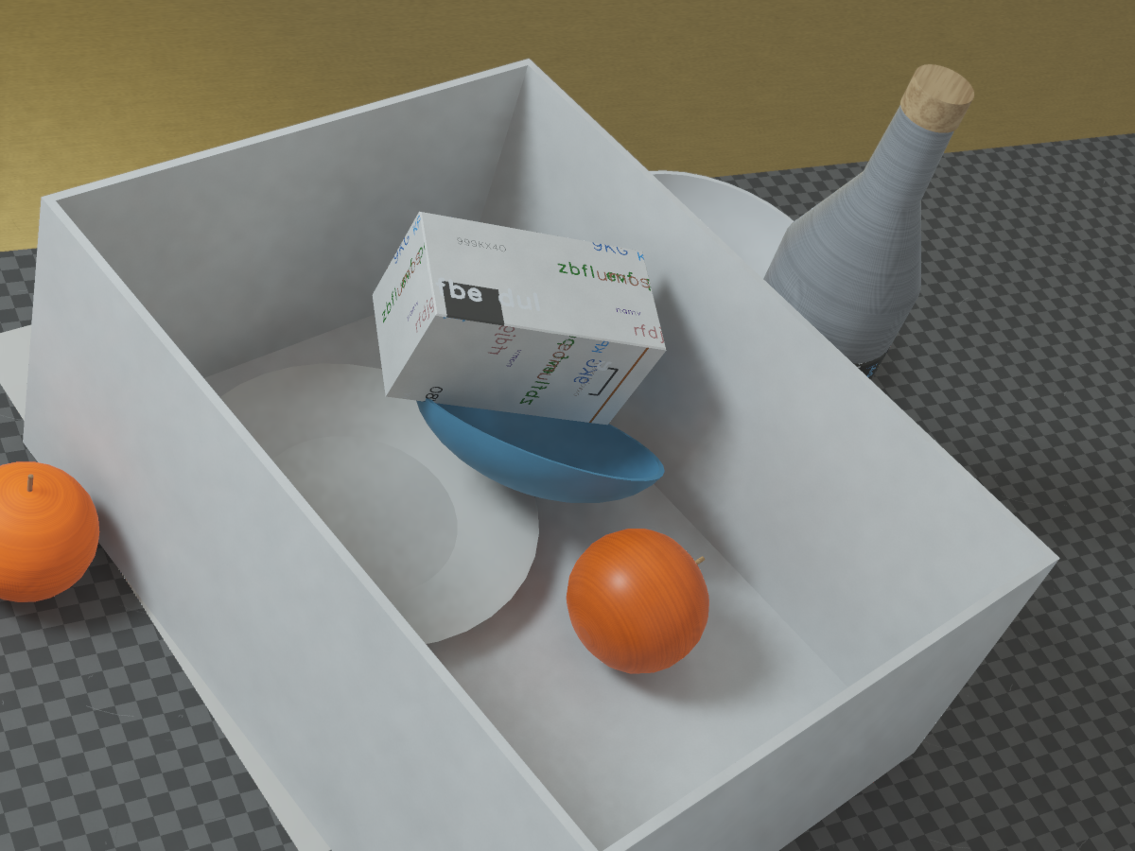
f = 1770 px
Operator: Which is further off, pixel (1107, 706) or the box at (515, 321)? Reply in plain English.
Robot: I think pixel (1107, 706).
Operator: Which is further off, the bowl at (548, 442) or pixel (132, 388)? Reply in plain English.
Robot: I think the bowl at (548, 442).
Operator: Which is further off, pixel (110, 281) or pixel (758, 385)? Reply in plain English.
Robot: I think pixel (758, 385).
Operator: Which is further off, pixel (760, 258) or pixel (392, 477)? Reply in plain English.
Robot: I think pixel (760, 258).
Operator: What's the depth of pixel (420, 387) in this frame? Give it in millimetres. Reply in plain English.
Robot: That's 894 millimetres.
Operator: How far is the bowl at (548, 442) located from the box at (515, 321)? Give it in millimetres. Reply in plain English.
Robot: They're about 146 millimetres apart.
